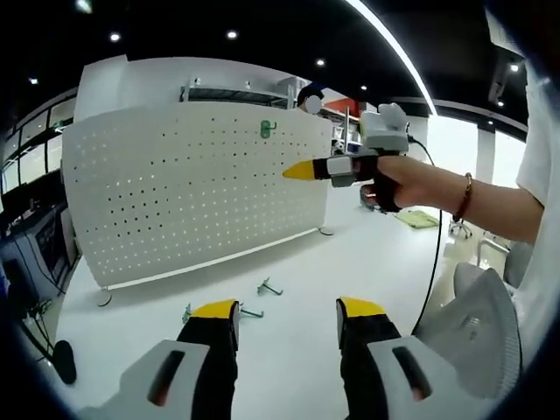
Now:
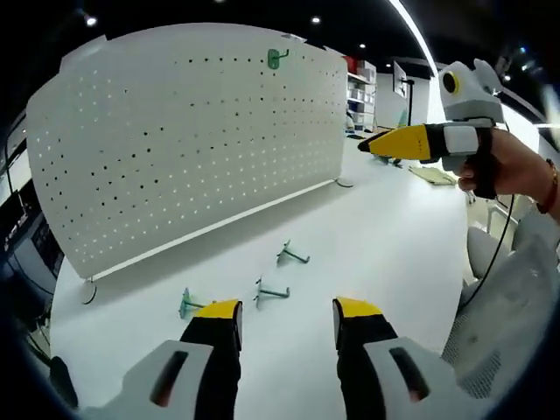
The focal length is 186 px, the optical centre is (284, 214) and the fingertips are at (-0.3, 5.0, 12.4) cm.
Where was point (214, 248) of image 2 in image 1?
[208, 280]
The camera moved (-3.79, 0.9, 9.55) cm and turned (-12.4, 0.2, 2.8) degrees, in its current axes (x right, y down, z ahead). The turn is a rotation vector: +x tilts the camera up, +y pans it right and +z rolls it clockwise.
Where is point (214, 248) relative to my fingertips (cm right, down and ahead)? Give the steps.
In image 1: (208, 280)
Lens distortion: small
Without the rotation = (208, 280) rotated by (12.4, -0.2, -2.8) degrees = (213, 241)
Disparity in y = 241 - 248 = -7 px, too small to triangulate
Depth ~ 29.9 cm
Right of the camera ~ -11.9 cm
Down from the camera ~ 5.9 cm
Offset = (right, down, depth) - fingertips = (-11.9, 5.9, 29.9) - (-0.3, 5.0, 12.4) = (-11.6, 0.9, 17.5) cm
Between the fingers? no
